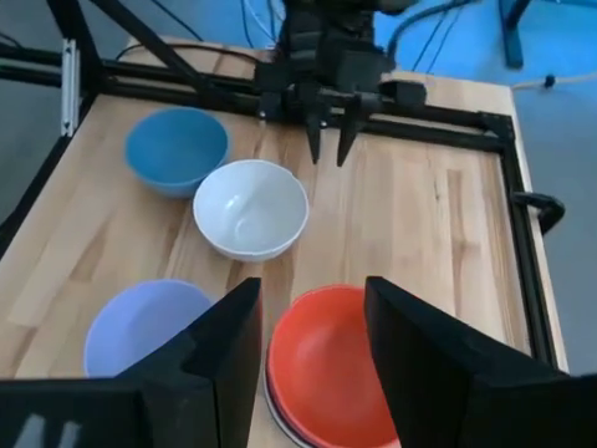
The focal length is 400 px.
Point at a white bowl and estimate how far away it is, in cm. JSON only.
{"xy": [251, 199], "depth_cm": 58.9}
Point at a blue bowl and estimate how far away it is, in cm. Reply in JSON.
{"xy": [177, 142], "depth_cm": 63.6}
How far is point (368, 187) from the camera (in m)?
0.651
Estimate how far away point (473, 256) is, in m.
0.590
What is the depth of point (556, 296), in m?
1.554
